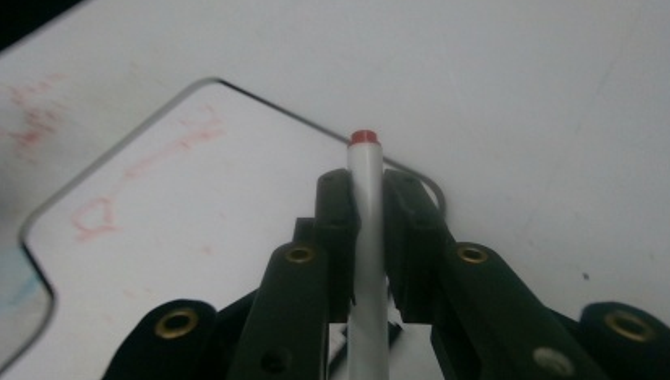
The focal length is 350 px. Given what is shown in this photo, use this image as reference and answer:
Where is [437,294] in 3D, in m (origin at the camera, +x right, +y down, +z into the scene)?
(0.022, 0.022, 0.075)

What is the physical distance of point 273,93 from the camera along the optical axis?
24.0 centimetres

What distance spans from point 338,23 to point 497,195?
186mm

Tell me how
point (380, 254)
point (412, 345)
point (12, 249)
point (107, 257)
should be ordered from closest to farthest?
1. point (380, 254)
2. point (412, 345)
3. point (107, 257)
4. point (12, 249)

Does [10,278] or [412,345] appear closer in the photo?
[412,345]

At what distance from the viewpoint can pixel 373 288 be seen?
9.7cm

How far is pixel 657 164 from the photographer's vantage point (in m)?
0.156

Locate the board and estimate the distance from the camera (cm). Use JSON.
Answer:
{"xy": [156, 215], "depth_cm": 19.5}

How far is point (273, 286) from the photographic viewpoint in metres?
0.062

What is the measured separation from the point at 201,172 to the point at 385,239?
0.474 feet

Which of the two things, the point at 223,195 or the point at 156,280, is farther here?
the point at 223,195

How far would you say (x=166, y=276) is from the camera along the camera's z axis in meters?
0.171

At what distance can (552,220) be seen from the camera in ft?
0.496

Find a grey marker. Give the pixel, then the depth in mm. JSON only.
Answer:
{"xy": [365, 239], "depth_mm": 98}

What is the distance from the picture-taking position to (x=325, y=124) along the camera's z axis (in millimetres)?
212

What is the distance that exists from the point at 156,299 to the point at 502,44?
9.61 inches

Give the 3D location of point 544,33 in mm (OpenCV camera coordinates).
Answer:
(131, -98, 219)

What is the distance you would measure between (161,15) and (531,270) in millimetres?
384

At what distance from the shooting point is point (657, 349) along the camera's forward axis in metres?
0.052
